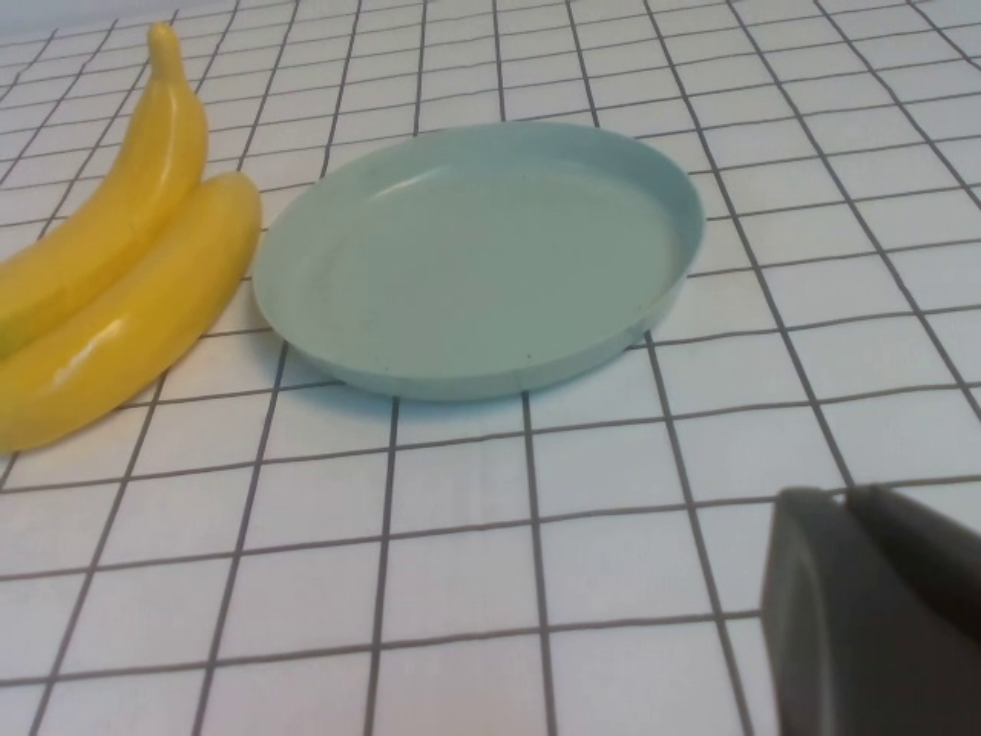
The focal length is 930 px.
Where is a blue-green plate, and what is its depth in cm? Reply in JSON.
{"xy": [475, 253], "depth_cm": 40.8}
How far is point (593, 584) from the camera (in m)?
0.272
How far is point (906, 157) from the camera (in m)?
0.429
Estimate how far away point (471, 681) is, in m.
0.254
